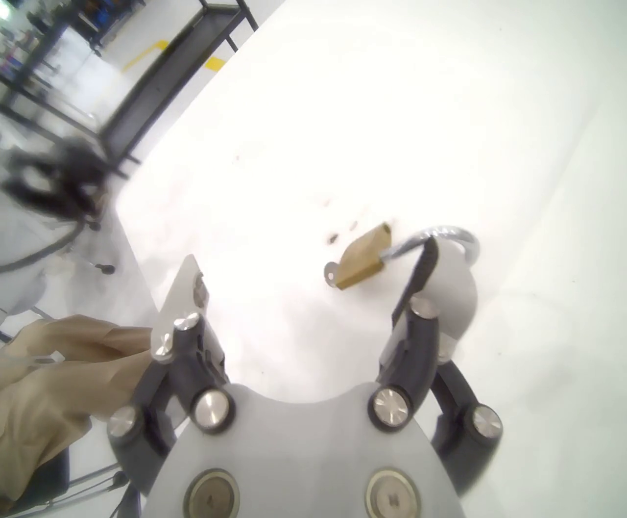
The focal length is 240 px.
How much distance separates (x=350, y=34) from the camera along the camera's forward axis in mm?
258

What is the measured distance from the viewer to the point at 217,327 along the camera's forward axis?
212 millimetres

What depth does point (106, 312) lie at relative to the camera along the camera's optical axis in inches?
48.25

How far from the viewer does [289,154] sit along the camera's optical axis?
0.780 feet

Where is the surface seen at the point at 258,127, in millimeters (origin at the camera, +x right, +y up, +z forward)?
(-61, 137, 268)

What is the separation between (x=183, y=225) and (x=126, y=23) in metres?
4.159

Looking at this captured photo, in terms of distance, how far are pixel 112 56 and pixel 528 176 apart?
387.3cm

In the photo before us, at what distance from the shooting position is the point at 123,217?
0.327 m

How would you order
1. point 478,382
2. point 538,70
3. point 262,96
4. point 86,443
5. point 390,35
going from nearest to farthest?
point 478,382 → point 538,70 → point 390,35 → point 262,96 → point 86,443

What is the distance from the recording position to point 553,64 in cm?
16.6

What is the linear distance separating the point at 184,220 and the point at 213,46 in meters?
0.903

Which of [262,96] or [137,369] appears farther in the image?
[137,369]

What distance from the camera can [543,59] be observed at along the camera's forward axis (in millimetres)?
170

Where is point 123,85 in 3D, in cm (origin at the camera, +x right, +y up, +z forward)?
(-172.3, 147.2, 200.7)

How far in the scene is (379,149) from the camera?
0.201 metres

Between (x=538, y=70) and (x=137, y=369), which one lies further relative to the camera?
(x=137, y=369)

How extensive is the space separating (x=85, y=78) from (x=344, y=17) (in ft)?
12.522

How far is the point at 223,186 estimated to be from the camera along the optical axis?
0.262 metres

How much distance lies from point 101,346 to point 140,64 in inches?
102.81

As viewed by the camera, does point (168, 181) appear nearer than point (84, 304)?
Yes

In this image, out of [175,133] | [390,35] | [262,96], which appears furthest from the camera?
[175,133]

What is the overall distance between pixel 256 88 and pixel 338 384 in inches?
13.23

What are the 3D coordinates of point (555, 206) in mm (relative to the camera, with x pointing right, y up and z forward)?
(156, 26, 142)
